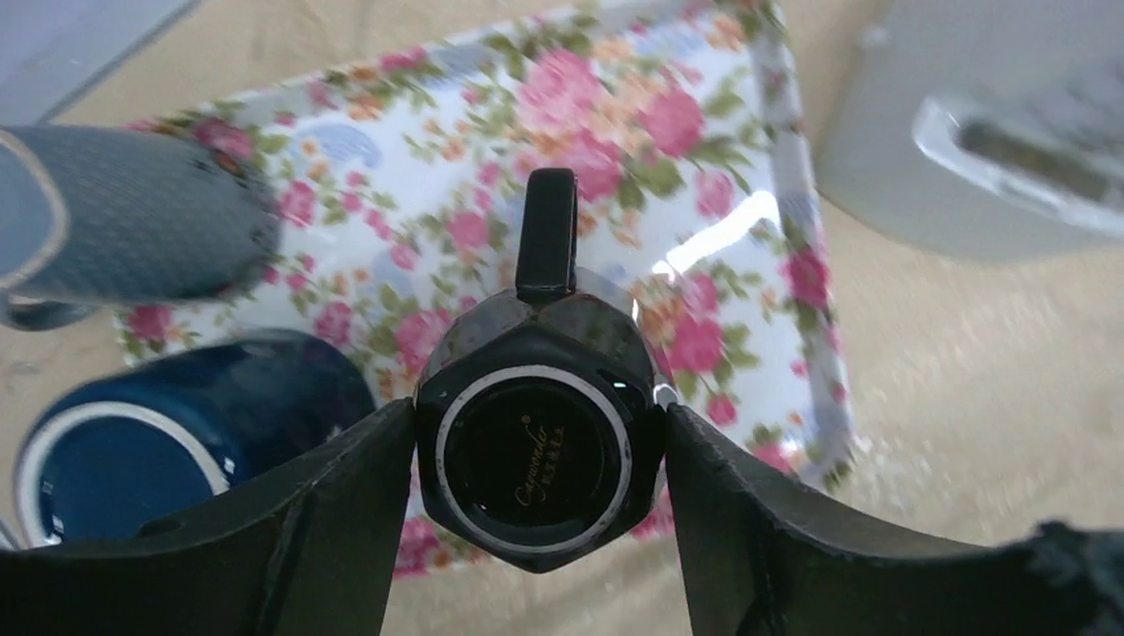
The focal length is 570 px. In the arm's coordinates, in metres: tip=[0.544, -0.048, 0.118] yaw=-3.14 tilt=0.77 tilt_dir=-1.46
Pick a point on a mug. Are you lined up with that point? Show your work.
Mug: pixel (142, 221)
Spot straight below the gripper: (540, 416)
Offset right in the picture ≈ -0.132 m
Offset up in the picture ≈ 0.051 m
Picture right, in the arm's axes = (cos(yaw), sin(yaw)) = (cos(-3.14), sin(-3.14)) = (-1.000, -0.002)
Picture up, in the arm's axes = (-sin(yaw), cos(yaw)) = (0.002, -1.000)
Move = offset right × picture right + offset up × picture up = -0.132 × (-1.000, -0.002) + 0.051 × (0.002, -1.000) = (0.132, -0.051) m
Goal = tip + move = (0.544, -0.048) + (0.132, -0.051) = (0.676, -0.099) m
Distance to move = √(0.132² + (-0.051)²) = 0.142 m
Lined up (within 0.02 m)? 0.142 ≥ 0.02, so no
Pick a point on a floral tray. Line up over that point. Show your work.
Floral tray: pixel (638, 92)
Spot straight below the gripper: (540, 416)
Offset right in the picture ≈ 0.025 m
Offset up in the picture ≈ 0.111 m
Picture right, in the arm's axes = (cos(yaw), sin(yaw)) = (cos(-3.14), sin(-3.14)) = (-1.000, -0.002)
Picture up, in the arm's axes = (-sin(yaw), cos(yaw)) = (0.002, -1.000)
Move = offset right × picture right + offset up × picture up = 0.025 × (-1.000, -0.002) + 0.111 × (0.002, -1.000) = (-0.025, -0.111) m
Goal = tip + move = (0.544, -0.048) + (-0.025, -0.111) = (0.519, -0.159) m
Distance to move = √((-0.025)² + (-0.111)²) = 0.114 m
Lined up to begin with (within 0.02 m)? 0.114 ≥ 0.02, so no
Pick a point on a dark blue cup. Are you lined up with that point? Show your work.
Dark blue cup: pixel (170, 431)
Spot straight below the gripper: (540, 416)
Offset right in the picture ≈ -0.112 m
Offset up in the picture ≈ -0.012 m
Picture right, in the arm's axes = (cos(yaw), sin(yaw)) = (cos(-3.14), sin(-3.14)) = (-1.000, -0.002)
Picture up, in the arm's axes = (-sin(yaw), cos(yaw)) = (0.002, -1.000)
Move = offset right × picture right + offset up × picture up = -0.112 × (-1.000, -0.002) + (-0.012) × (0.002, -1.000) = (0.112, 0.012) m
Goal = tip + move = (0.544, -0.048) + (0.112, 0.012) = (0.656, -0.036) m
Distance to move = √(0.112² + 0.012²) = 0.113 m
Lined up (within 0.02 m)? 0.113 ≥ 0.02, so no
